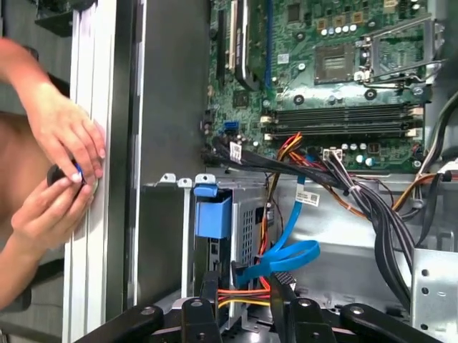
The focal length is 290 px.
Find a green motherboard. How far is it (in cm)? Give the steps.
Location: (304, 53)
Opposite edges: (209, 83), (423, 86)
Apparent size = sqrt((423 - 209)^2 + (86 - 83)^2) = 214 px
Actual size: about 24.0 cm
Distance from the camera = focal length * actual size / apparent size = 290 * 24.0 / 214 = 32.5 cm
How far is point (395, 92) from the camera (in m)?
0.288
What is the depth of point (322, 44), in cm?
31.8
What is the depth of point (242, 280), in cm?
16.3
